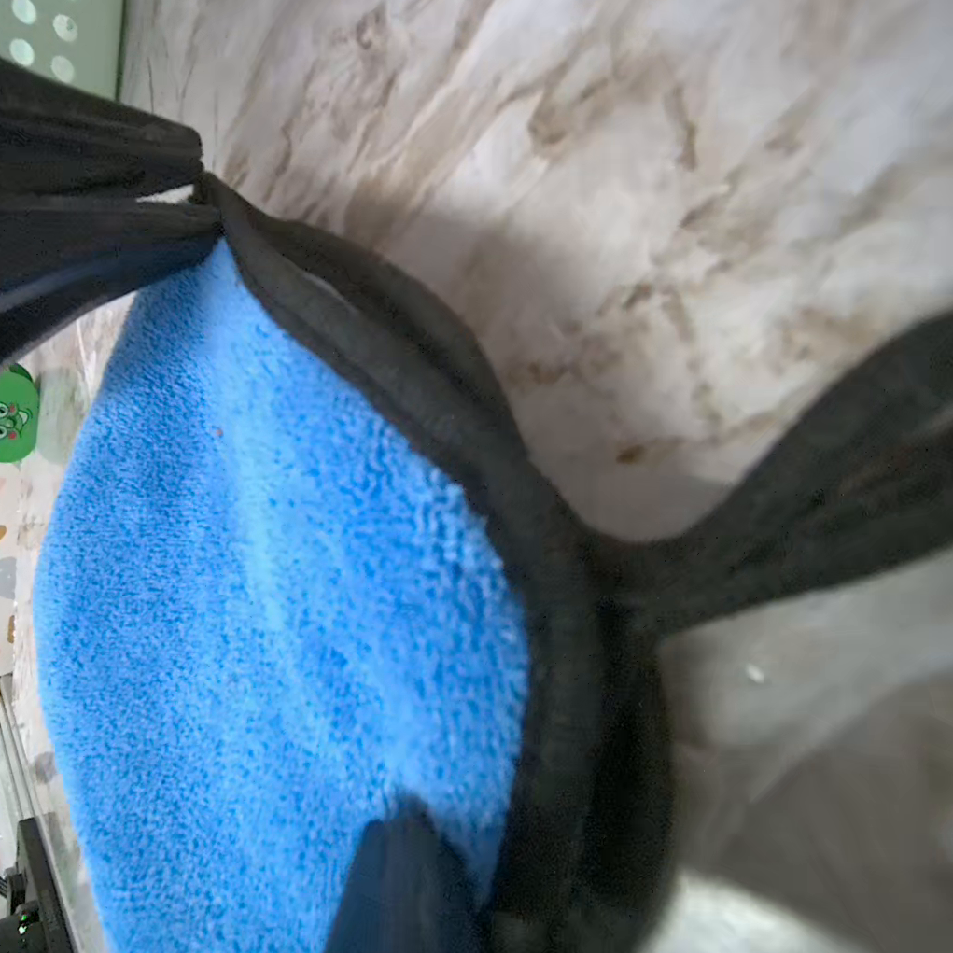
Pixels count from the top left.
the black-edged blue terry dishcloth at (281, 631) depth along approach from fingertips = 25mm
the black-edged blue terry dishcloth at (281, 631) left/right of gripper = Left
